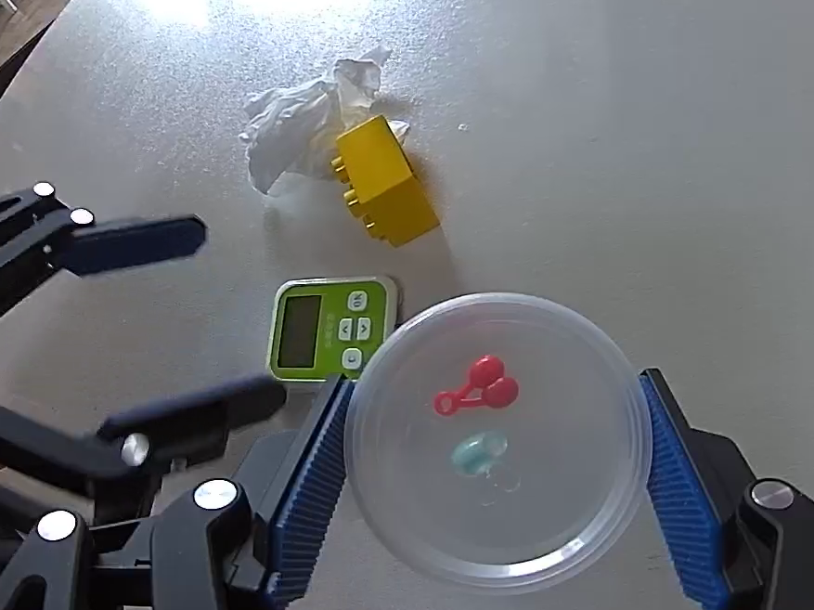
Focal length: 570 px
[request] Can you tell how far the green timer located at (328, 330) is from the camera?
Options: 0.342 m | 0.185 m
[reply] 0.185 m
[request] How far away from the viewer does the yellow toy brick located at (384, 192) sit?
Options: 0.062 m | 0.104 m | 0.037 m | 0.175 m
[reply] 0.175 m
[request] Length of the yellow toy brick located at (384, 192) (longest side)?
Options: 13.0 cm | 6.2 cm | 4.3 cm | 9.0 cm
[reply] 4.3 cm
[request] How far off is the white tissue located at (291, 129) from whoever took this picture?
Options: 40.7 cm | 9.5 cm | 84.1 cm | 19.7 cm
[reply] 19.7 cm
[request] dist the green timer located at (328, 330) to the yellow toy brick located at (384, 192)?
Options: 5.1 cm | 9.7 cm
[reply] 5.1 cm
